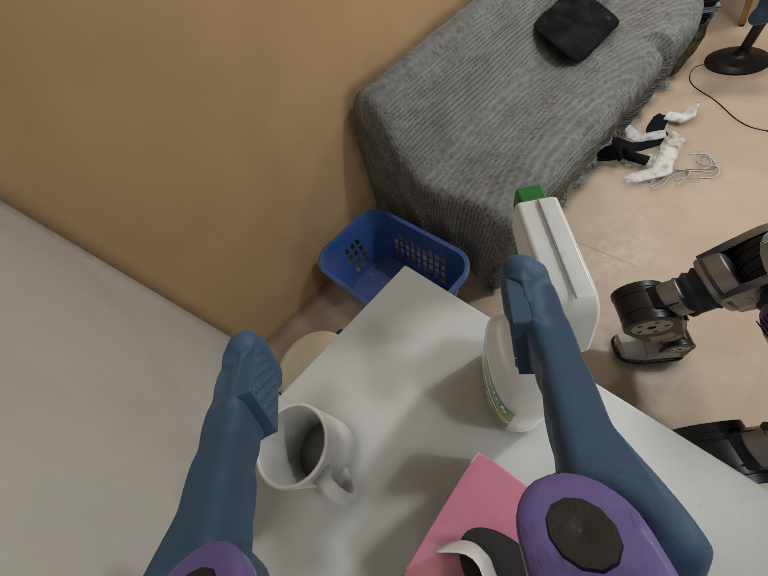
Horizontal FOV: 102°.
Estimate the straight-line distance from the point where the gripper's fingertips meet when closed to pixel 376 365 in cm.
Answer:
31.8

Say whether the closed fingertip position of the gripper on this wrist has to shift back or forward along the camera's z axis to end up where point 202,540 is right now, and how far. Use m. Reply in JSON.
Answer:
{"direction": "back", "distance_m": 0.072}

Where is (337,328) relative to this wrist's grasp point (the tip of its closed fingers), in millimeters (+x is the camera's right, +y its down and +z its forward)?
(-213, 172, 1284)

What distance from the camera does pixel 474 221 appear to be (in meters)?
1.09

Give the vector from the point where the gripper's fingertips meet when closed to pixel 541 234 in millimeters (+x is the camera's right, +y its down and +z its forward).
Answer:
(88, -44, 36)

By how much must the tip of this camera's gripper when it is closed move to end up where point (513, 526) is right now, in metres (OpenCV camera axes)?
(0.093, 0.155, 0.085)

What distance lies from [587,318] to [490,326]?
155 millimetres

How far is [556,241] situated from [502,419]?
9.13 inches

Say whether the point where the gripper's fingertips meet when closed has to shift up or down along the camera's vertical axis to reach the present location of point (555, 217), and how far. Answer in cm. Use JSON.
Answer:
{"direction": "up", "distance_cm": 5.4}

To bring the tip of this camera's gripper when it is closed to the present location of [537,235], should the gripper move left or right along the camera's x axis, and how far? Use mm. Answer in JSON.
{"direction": "right", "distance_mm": 86}

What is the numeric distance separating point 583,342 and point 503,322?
95 millimetres

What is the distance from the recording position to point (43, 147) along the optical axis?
668mm

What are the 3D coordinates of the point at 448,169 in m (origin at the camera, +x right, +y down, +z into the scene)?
(0.243, -0.447, 1.164)

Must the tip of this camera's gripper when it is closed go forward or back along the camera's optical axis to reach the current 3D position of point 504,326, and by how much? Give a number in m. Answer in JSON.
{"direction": "forward", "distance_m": 0.117}

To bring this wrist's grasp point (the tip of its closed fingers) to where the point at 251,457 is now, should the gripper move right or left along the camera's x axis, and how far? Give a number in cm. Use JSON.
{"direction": "left", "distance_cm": 4.0}

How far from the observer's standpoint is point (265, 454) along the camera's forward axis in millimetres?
328

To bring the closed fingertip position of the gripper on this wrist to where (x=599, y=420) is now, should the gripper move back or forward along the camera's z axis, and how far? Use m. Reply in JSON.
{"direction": "back", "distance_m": 0.074}

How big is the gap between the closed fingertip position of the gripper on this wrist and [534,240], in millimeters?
100

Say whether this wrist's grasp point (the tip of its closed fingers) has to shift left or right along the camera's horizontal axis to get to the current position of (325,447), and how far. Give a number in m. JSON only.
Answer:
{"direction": "left", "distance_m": 0.057}

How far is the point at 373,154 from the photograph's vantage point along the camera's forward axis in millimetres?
1226
